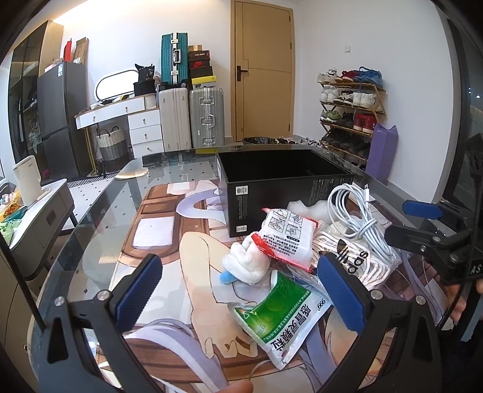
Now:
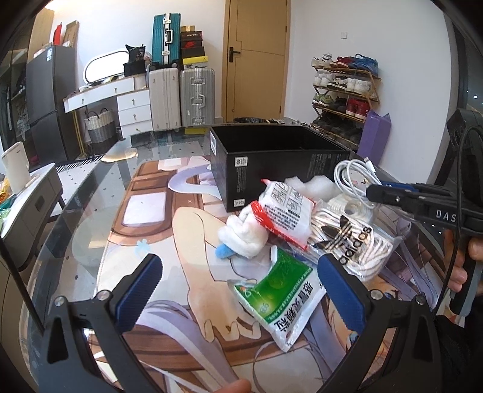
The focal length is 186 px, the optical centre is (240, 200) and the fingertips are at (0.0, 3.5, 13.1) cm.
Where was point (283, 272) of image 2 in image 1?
[281, 296]
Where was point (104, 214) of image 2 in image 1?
[115, 231]
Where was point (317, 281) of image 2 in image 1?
[315, 303]
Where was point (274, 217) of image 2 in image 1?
[274, 245]
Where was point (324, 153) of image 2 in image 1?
[326, 178]
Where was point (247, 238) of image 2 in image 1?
[250, 267]
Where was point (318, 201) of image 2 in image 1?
[321, 222]
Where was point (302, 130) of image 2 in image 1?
[305, 153]
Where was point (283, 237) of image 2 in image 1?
[284, 261]
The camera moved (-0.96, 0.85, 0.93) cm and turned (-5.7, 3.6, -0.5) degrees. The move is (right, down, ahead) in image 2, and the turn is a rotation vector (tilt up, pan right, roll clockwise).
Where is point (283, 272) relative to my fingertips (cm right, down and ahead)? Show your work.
In image 1: (281, 296)
Lens distortion: noticeable, but triangulation still works here
With the camera's turn undone = (281, 296) rotated by (5.7, -3.6, 0.5) degrees = (267, 273)
Disparity in x = 267 - 283 = -16 px
Pixels from centre = 267 - 240 = 27 px
Depth = (focal length · move right - pixels from centre · move ahead) / disparity = (186 · (-0.96) - 27 · 0.93) / (-16) = (-178.56 - 25.11) / (-16) = -203.67 / (-16) = 12.7 cm
Right of the camera ≈ 3.2 cm
Down from the camera ≈ 5.3 cm
From the fingertips = (right, down, depth) - fingertips = (3.2, 5.3, 12.7) - (0.0, 3.5, 13.1) = (3.2, 1.8, -0.4) cm
Between the fingers? maybe
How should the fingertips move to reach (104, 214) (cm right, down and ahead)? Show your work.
In image 1: (115, 231)
Lens distortion: too large to triangulate
Depth ≈ 20.2 cm
Right of the camera ≈ -18.4 cm
Down from the camera ≈ 1.8 cm
From the fingertips = (right, down, depth) - fingertips = (-18.4, 1.8, 20.2) - (0.0, 3.5, 13.1) = (-18.4, -1.7, 7.1) cm
Between the fingers? no
